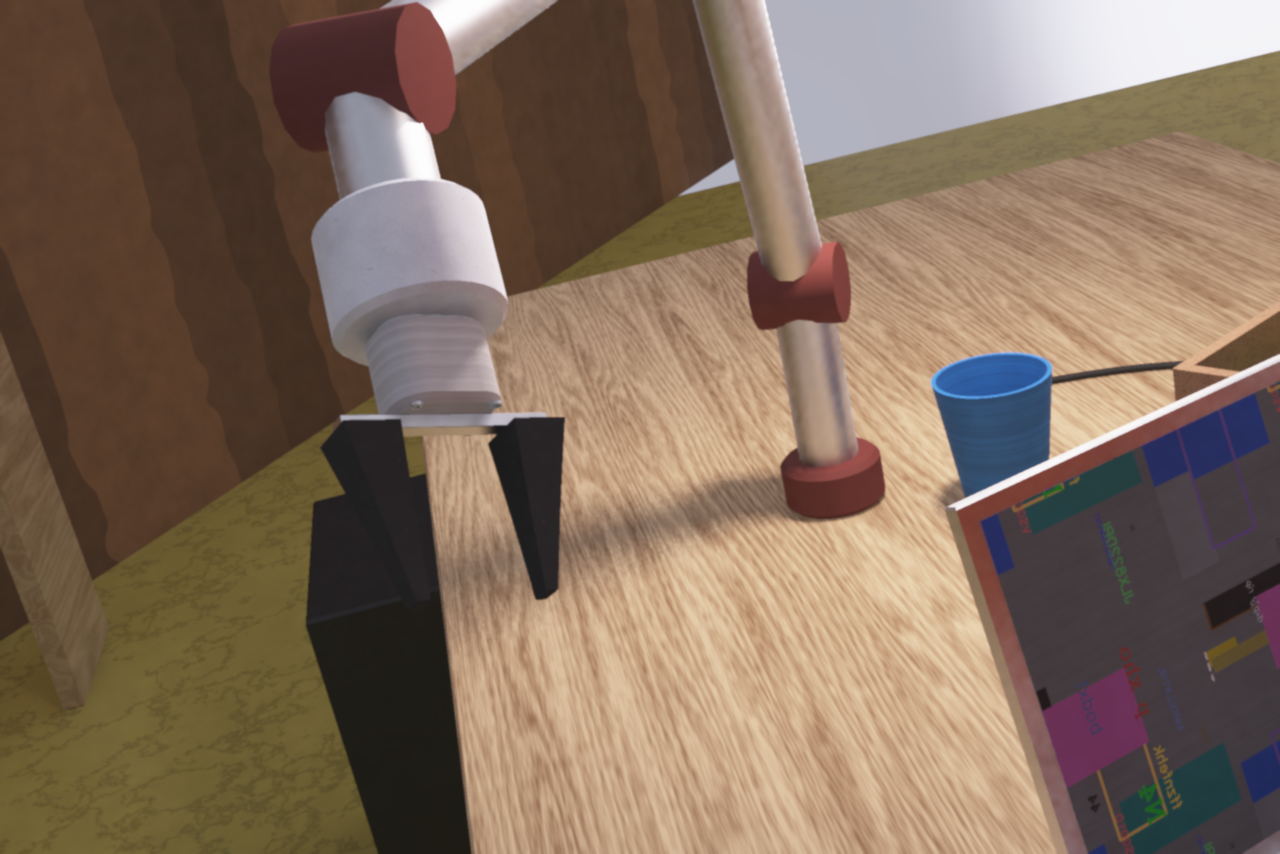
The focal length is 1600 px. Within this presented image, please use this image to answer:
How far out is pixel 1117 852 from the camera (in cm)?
66.1

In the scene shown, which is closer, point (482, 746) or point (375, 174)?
point (375, 174)

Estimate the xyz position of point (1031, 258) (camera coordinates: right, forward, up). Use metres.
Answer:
(0.382, 1.563, 0.164)

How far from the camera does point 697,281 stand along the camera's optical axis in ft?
5.653

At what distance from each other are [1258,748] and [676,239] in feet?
14.233

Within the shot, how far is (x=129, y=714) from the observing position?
2772 millimetres

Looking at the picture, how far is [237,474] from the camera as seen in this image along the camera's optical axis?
372.5 cm

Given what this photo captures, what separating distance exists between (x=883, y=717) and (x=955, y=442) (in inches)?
9.94

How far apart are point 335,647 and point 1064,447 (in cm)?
98.6

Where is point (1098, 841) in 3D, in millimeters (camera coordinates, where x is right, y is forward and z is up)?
(188, 657, -170)

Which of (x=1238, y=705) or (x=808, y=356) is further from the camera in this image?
(x=808, y=356)

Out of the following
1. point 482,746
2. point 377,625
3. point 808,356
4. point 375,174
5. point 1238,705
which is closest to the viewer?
point 375,174

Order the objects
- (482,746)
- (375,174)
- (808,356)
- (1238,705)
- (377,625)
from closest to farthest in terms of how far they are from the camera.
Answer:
1. (375,174)
2. (1238,705)
3. (482,746)
4. (808,356)
5. (377,625)

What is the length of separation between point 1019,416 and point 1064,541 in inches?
15.39

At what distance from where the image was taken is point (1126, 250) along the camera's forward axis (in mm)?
1527

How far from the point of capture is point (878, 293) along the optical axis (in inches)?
61.40

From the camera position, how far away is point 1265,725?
695mm

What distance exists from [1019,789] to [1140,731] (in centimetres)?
13.8

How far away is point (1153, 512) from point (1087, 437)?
49.5 cm

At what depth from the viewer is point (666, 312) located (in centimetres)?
164.3

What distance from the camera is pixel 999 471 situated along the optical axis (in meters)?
1.056

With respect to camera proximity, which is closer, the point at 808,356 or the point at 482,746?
the point at 482,746

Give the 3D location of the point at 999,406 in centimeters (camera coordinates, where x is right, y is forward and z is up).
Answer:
(23.1, 103.1, 1.3)
